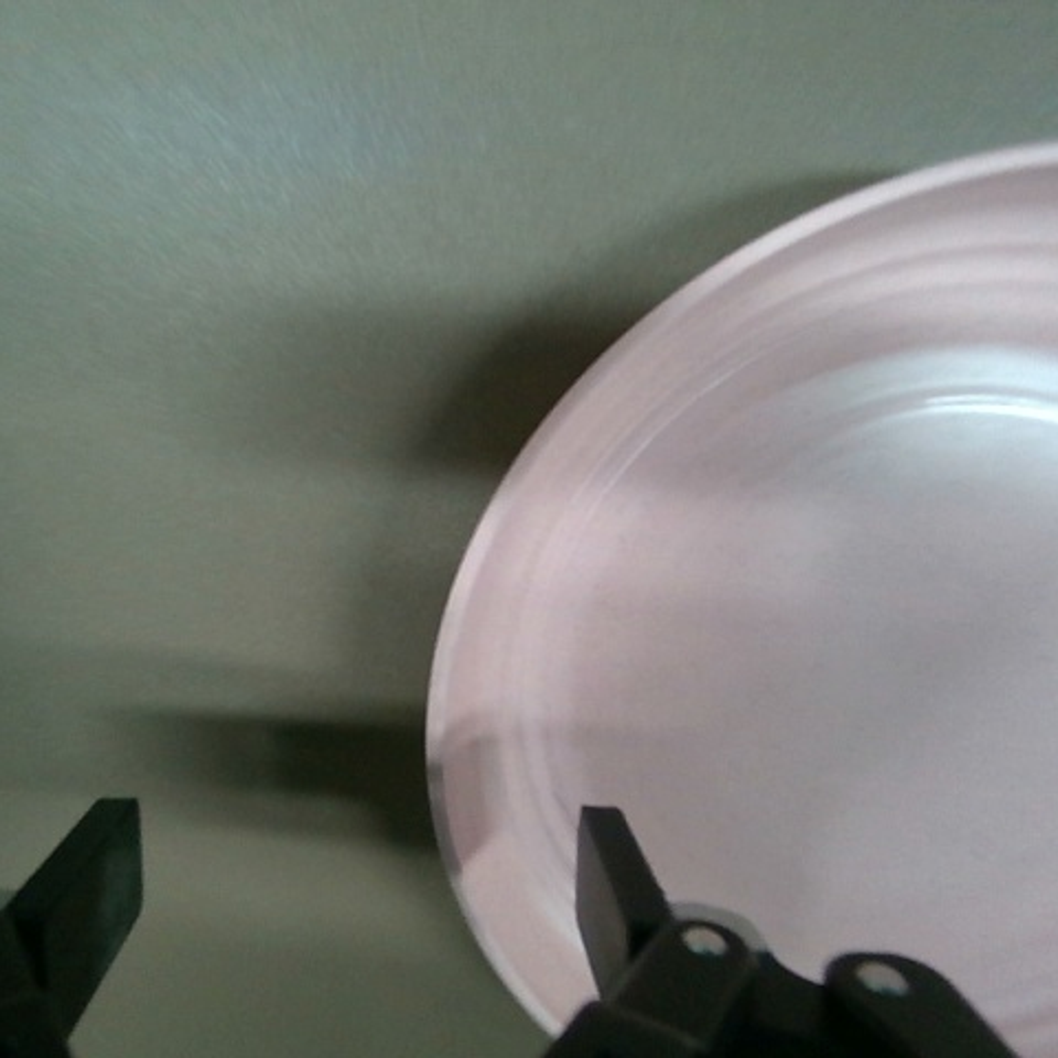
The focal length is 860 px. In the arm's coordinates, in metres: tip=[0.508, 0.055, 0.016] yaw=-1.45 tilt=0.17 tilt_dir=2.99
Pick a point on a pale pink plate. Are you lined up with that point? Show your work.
Pale pink plate: at (803, 618)
Where the gripper would land: (369, 798)
Offset right in the picture: about 0.088 m
Offset up in the picture: about 0.042 m
Picture right, in the arm's axes = (cos(yaw), sin(yaw)) = (cos(-1.45), sin(-1.45)) = (0.121, -0.993)
Picture up, in the arm's axes = (-sin(yaw), cos(yaw)) = (0.993, 0.121)
Move = offset right * picture right + offset up * picture up = 0.088 * (0.121, -0.993) + 0.042 * (0.993, 0.121) = (0.052, -0.082) m
Goal = tip + move = (0.508, 0.055) + (0.052, -0.082) = (0.560, -0.027) m
Distance to move = sqrt(0.052^2 + (-0.082)^2) = 0.097 m
Lined up (within 0.02 m)? 0.097 >= 0.02, so no
